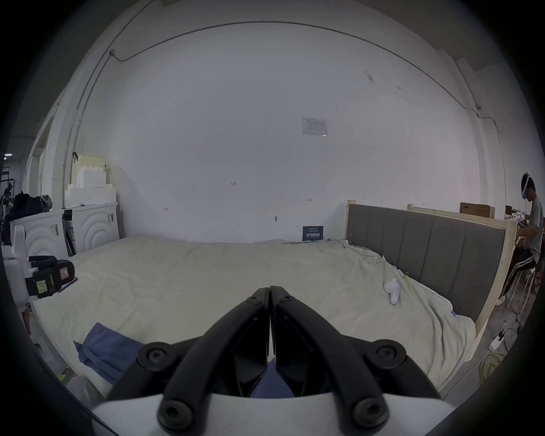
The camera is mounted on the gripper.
Question: Checking: how far is point (279, 295) from my camera right now? Tell me briefly.
Answer: 89 millimetres from the camera.

Question: How far back from the lens is point (312, 130)? Tell me briefly.
Answer: The camera is 1192 millimetres from point (312, 130).

Question: Tell me how far into the scene point (189, 123) sits, measured from the camera. Tell me briefly.
Answer: That's 1136 millimetres.

Question: Find the real distance, not the image one, between point (396, 161) and point (185, 241). Tell me briefly.
Answer: Close to 2155 millimetres.

Question: Point (185, 241): more than 600 millimetres from the lens or not? Reply YES or NO.
Answer: YES

Question: What's the camera's distance to point (396, 161)? Tell me briefly.
Answer: The depth is 1251 millimetres.

Question: How far does the camera sit from point (232, 246)? Tell me briefly.
Answer: Roughly 1100 millimetres.

